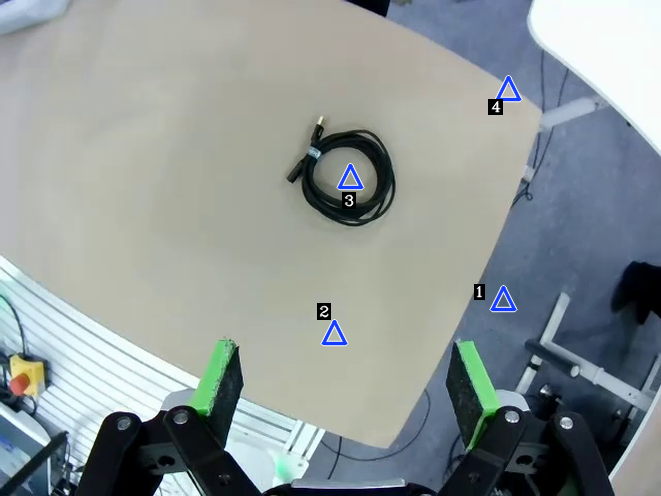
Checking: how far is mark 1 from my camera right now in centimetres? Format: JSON {"result_cm": 146.5}
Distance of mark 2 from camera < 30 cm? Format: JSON {"result": false}
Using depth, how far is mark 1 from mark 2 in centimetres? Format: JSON {"result_cm": 119.6}
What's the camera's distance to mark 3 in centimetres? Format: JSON {"result_cm": 50.0}
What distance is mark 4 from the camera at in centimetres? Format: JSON {"result_cm": 50.5}
